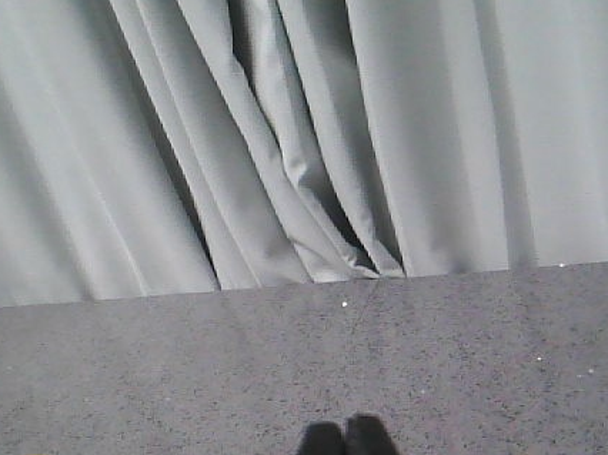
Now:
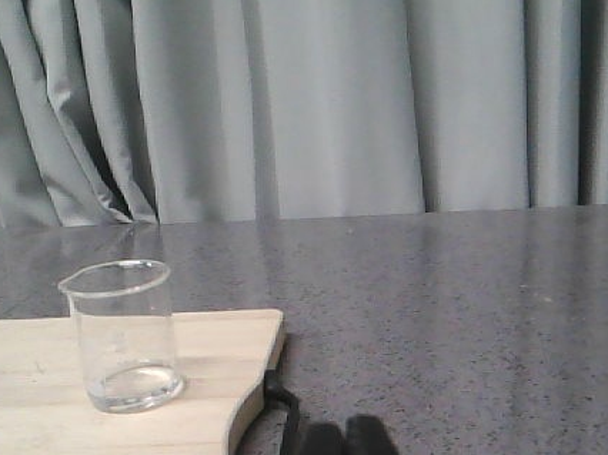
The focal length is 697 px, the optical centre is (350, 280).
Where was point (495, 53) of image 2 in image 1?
out of view
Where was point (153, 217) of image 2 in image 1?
[400, 271]
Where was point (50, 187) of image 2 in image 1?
[297, 245]
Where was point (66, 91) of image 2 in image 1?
[302, 165]
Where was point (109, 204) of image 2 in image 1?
[355, 263]
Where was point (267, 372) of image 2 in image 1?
out of view
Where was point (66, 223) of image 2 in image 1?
[316, 278]
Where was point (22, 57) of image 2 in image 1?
[255, 137]
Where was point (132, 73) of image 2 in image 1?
[364, 131]
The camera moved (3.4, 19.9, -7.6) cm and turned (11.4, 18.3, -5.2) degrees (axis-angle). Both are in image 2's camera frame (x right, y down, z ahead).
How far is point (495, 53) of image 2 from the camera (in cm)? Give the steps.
Same point in image 1: out of view, so can't triangulate
Depth by eye ≈ 70.8 cm
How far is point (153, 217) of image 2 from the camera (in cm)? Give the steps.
Same point in image 1: (400, 271)
Lens distortion: small
Corrected for the turn = (400, 271) rotated by (-11.4, -18.3, 5.2) degrees = (166, 408)
Disparity in y = 408 - 217 = 191 px
Pixels from centre = 408 - 280 = 128 px
Depth = (focal length · move down - pixels from centre · move ahead) / disparity = (697 · 19.9 - 128 · (-7.6)) / 191 = (13870.3 - (-972.8)) / 191 = 14843.1 / 191 = 77.7 cm
